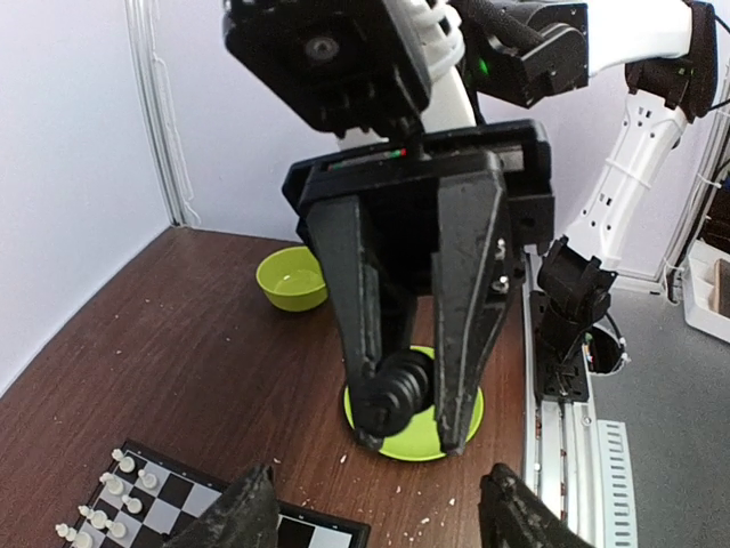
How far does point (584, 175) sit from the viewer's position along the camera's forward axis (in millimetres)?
539

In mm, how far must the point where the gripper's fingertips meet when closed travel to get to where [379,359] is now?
37

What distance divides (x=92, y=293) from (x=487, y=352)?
0.72 metres

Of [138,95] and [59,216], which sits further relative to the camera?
[138,95]

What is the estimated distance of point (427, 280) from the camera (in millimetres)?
160

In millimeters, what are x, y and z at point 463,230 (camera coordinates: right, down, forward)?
(25, -16, 106)

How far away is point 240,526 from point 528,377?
0.44 meters

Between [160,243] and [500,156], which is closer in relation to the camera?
[500,156]

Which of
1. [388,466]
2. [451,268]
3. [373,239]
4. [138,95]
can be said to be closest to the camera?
[451,268]

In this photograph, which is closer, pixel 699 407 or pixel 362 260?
pixel 362 260

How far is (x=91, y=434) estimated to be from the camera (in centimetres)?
35.6

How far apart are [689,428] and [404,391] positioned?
48.8 centimetres

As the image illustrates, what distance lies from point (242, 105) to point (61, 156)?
0.34 m

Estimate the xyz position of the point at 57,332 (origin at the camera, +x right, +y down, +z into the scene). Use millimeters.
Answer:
(-526, 78, 484)

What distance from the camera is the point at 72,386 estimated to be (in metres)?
0.41

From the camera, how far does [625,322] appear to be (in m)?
0.51

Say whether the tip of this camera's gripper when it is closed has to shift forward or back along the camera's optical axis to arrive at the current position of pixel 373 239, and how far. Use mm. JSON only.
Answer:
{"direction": "forward", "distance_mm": 37}

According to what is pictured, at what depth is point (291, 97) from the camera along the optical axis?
0.09m

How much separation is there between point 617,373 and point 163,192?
90.4cm

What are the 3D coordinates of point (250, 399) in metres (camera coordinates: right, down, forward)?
(-0.145, 0.131, 0.417)

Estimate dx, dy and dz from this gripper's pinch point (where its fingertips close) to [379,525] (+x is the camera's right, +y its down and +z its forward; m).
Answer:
(0.002, 0.168, 0.214)

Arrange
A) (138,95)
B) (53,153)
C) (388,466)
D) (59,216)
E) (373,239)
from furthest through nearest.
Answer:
(138,95)
(59,216)
(53,153)
(388,466)
(373,239)

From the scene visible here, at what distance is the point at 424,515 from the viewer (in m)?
0.31

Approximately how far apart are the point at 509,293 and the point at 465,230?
0.158 ft

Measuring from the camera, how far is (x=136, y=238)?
2.244 feet

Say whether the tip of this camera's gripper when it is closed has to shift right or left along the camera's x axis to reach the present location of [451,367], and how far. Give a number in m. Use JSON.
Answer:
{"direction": "right", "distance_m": 0.019}

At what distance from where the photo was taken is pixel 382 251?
139 millimetres
